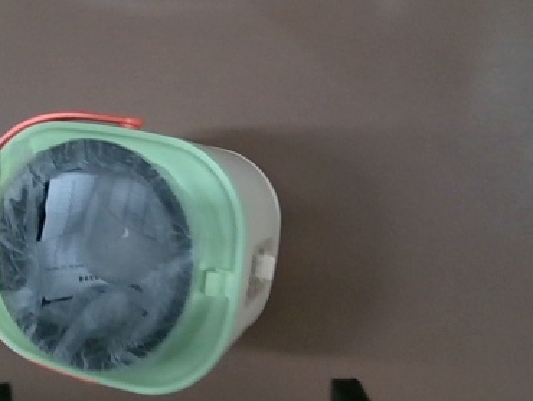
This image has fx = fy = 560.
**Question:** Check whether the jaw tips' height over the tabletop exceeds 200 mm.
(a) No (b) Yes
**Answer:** (b)

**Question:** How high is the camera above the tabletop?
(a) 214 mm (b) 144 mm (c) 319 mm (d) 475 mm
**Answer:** (d)

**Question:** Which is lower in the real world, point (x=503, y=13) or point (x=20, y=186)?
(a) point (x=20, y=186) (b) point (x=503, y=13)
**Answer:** (b)

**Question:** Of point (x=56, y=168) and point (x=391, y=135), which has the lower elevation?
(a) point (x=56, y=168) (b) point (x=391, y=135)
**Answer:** (b)

